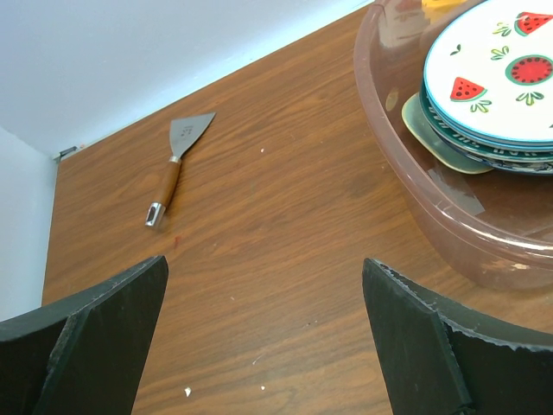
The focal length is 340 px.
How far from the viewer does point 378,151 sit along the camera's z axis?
16.86 inches

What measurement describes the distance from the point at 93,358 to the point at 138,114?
63.4cm

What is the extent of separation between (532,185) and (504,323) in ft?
1.120

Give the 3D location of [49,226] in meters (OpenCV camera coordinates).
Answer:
(-0.401, 0.027, 0.575)

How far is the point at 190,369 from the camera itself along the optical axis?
1.231 ft

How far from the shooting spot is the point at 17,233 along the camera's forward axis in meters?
0.547

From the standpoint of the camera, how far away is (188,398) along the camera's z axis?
1.183 feet

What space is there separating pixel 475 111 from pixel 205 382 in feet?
1.306

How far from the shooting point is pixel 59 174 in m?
0.635

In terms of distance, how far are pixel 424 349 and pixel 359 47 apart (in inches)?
11.04

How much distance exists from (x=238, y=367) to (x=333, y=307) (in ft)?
0.393

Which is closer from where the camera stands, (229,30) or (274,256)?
(274,256)

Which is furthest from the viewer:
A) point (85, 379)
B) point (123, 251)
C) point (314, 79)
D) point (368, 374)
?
point (314, 79)

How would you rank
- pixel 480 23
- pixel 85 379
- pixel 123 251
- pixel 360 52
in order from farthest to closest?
1. pixel 123 251
2. pixel 480 23
3. pixel 360 52
4. pixel 85 379

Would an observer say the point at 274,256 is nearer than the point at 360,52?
No

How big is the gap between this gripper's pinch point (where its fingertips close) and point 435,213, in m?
0.129

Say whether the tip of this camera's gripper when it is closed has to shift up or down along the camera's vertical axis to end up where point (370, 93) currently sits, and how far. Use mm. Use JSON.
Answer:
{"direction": "up", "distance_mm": 118}

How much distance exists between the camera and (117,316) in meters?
0.102

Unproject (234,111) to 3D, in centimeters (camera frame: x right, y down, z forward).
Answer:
(-7.8, -16.3, 55.5)

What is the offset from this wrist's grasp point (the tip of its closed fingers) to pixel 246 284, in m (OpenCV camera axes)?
(-0.034, 0.063, 0.254)

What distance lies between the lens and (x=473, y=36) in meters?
0.373

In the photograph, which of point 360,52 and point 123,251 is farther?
point 123,251

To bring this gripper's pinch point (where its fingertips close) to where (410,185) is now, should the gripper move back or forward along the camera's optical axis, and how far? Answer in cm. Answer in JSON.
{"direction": "forward", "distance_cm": 8.0}

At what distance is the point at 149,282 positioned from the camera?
0.414 feet

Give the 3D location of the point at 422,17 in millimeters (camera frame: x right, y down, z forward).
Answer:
(153, -210, 363)

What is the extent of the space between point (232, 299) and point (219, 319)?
0.026m

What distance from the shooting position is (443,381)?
0.249 feet
